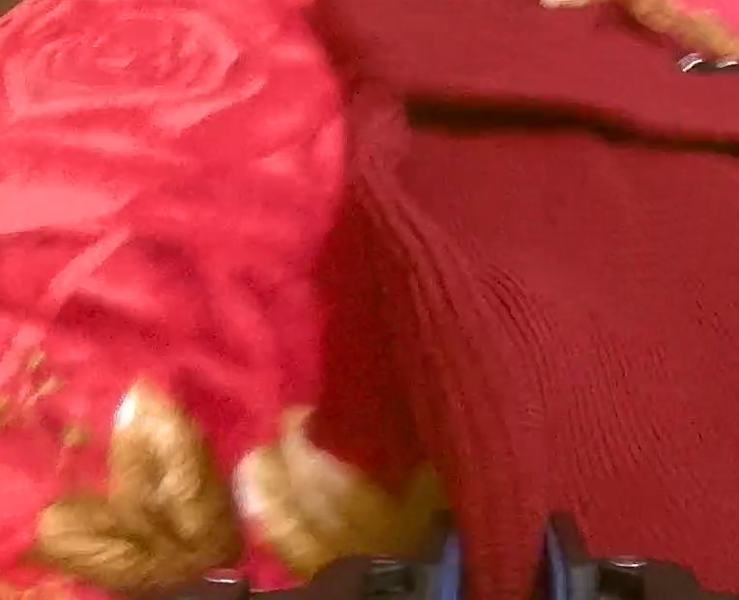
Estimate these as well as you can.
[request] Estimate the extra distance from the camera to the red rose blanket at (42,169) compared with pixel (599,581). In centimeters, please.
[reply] 23.8
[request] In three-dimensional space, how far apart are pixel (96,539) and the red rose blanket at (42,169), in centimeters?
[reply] 19.6
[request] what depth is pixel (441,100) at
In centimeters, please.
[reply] 40.0
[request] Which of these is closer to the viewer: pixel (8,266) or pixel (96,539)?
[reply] pixel (96,539)
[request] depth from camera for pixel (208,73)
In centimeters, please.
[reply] 41.7
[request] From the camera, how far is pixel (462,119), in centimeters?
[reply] 40.9
